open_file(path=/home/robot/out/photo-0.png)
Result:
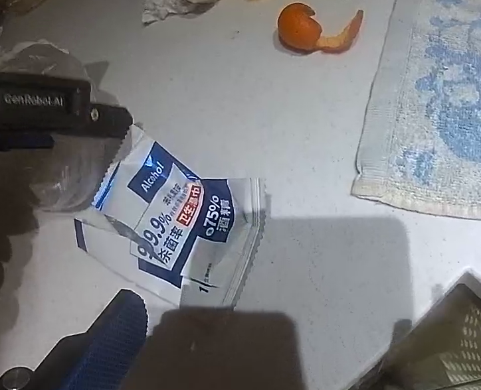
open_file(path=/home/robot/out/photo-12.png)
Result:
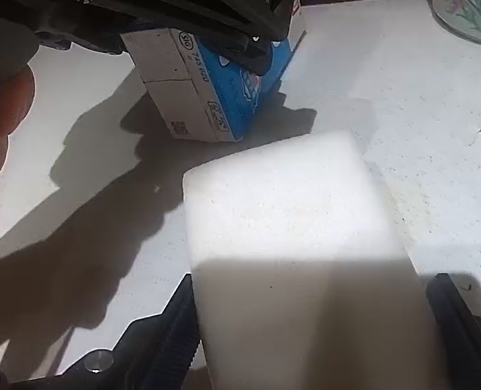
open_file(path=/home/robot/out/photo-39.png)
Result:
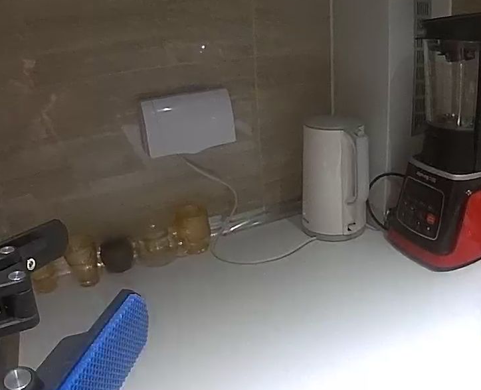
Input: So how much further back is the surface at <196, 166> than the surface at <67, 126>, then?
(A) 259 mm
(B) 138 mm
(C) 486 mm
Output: B
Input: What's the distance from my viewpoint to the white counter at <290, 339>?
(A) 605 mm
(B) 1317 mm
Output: A
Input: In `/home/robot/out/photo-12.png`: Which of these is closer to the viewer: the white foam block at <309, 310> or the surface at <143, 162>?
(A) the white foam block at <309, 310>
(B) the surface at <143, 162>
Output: A
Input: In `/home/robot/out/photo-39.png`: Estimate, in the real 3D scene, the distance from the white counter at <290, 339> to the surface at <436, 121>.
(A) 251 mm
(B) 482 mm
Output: B
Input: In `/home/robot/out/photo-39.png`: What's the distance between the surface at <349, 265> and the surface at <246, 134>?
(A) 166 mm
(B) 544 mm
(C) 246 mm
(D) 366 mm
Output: D
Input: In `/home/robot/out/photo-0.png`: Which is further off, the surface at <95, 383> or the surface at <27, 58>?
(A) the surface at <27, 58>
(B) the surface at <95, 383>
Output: A
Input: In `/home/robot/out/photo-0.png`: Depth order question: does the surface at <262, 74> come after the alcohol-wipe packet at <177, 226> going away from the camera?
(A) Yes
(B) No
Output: A
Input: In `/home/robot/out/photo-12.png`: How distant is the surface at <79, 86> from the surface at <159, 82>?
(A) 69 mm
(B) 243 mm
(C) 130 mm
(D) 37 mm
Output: C
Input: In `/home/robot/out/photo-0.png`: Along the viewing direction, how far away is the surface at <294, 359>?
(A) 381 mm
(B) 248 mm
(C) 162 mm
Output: C
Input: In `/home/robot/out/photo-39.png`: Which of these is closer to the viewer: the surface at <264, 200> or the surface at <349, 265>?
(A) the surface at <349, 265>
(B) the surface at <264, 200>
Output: A
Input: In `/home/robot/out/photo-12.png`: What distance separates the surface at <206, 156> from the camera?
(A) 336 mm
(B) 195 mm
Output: B
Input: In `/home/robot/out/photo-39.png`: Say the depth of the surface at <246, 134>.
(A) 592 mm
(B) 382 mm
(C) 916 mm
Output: C
